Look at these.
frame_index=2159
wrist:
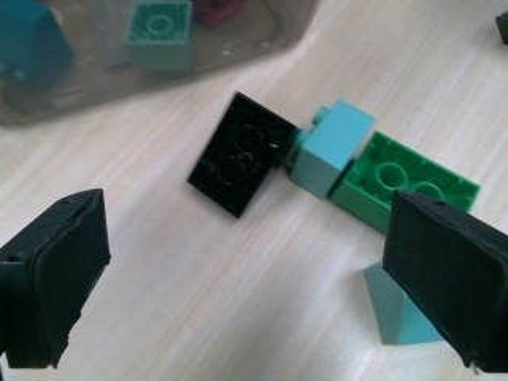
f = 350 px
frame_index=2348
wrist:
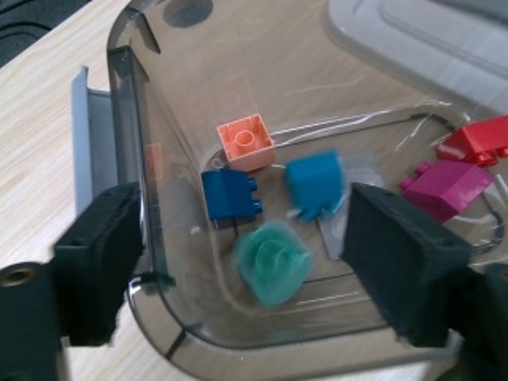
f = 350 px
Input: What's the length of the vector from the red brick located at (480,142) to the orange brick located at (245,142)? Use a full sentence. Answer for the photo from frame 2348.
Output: The straight-line distance between the red brick located at (480,142) and the orange brick located at (245,142) is 6 in.
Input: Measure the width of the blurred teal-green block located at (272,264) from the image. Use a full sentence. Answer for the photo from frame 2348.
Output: The blurred teal-green block located at (272,264) is approximately 2 in in width.
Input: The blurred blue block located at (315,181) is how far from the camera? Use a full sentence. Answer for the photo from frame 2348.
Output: The blurred blue block located at (315,181) lies at roughly 9 in from the camera.
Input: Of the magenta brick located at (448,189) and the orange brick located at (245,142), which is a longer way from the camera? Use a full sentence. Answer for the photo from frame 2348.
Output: Of the magenta brick located at (448,189) and the orange brick located at (245,142), the one with the larger depth is the orange brick.
